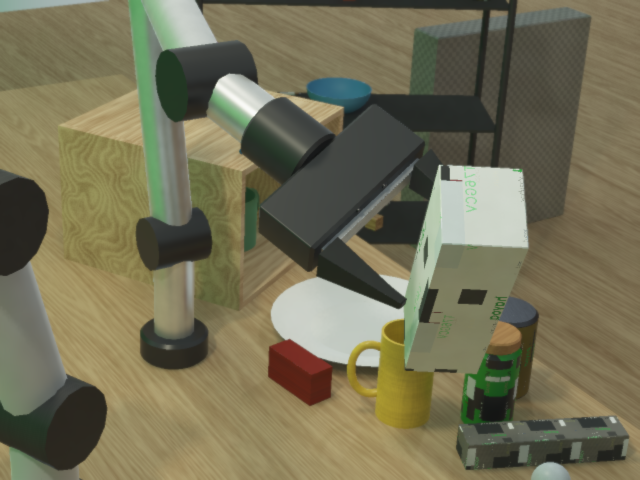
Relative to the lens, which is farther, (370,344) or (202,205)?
(202,205)

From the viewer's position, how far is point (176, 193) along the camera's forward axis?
1476 millimetres

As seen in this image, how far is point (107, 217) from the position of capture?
173.8cm

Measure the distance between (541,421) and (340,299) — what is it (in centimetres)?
39.4

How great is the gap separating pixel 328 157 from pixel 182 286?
1.622 feet

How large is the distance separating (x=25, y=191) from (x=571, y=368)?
2.242 m

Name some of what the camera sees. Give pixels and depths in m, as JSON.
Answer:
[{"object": "block", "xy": [300, 372], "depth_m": 1.485}, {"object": "box", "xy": [541, 442], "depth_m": 1.387}]

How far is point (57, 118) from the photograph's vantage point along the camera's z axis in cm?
232.0

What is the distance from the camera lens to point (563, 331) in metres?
3.231

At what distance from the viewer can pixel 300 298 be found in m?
1.700

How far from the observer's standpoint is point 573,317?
3302mm

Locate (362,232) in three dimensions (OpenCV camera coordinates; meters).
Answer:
(0.103, -0.018, 3.025)

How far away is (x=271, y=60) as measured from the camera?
5.185 metres

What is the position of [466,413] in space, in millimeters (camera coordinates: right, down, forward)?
(170, 202, 1452)

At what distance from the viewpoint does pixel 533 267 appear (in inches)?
140.10

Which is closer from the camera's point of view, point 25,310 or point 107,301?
point 25,310

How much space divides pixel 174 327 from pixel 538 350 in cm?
176.5

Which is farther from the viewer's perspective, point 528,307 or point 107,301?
point 107,301
